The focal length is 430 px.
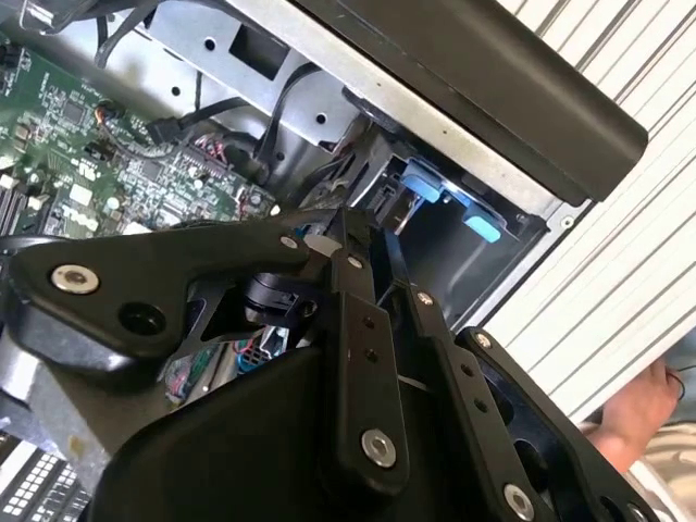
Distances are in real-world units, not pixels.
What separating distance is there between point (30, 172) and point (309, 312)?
0.29 m

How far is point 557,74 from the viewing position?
144mm

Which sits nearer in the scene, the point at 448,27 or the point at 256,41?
the point at 448,27

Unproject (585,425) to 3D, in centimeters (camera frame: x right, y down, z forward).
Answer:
(34.3, 23.8, 61.3)

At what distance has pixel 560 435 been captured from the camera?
0.09m

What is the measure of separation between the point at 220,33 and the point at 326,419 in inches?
7.57

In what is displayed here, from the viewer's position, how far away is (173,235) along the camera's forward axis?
8.9cm

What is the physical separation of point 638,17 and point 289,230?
309 mm

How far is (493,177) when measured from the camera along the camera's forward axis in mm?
159

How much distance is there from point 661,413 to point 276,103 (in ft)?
2.32

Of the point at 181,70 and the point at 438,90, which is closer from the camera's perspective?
the point at 438,90

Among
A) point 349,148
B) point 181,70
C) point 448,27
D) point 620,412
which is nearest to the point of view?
point 448,27

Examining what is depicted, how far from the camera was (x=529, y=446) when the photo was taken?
0.10m

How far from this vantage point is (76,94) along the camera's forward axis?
280 millimetres

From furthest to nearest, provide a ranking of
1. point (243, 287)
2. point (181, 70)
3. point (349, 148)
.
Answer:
point (181, 70) → point (349, 148) → point (243, 287)

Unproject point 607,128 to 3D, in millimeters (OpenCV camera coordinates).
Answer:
(92, -46, 150)

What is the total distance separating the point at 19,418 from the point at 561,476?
100 mm

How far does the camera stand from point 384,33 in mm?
136

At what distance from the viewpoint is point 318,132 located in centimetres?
21.9

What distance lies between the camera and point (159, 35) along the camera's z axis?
19.8 cm

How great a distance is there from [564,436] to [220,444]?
73mm

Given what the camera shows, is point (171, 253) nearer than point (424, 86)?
Yes

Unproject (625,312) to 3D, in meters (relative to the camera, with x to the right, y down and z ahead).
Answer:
(0.253, 0.048, 0.386)
